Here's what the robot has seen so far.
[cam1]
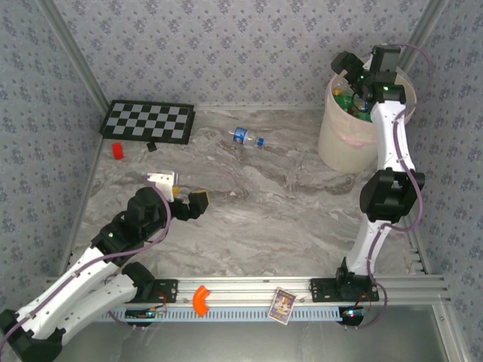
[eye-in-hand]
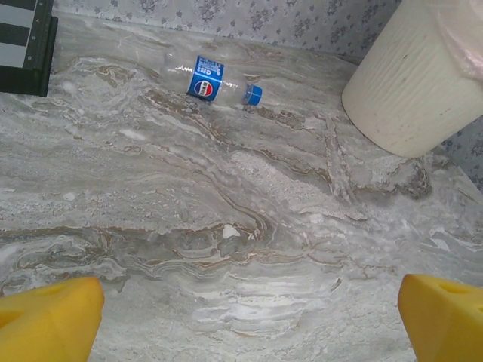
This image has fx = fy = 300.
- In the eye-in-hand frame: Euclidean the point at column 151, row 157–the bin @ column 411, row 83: 0.418 m.
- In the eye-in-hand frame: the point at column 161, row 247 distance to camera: 0.315 m.
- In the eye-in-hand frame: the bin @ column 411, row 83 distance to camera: 0.470 m.
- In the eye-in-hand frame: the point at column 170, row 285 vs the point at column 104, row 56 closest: The point at column 170, row 285.
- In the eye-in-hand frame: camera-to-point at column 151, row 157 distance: 0.375 m.
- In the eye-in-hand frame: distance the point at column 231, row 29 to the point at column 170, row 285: 0.548 m.
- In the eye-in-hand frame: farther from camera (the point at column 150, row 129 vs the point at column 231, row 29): The point at column 231, row 29.
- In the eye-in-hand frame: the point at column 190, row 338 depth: 0.276 m.
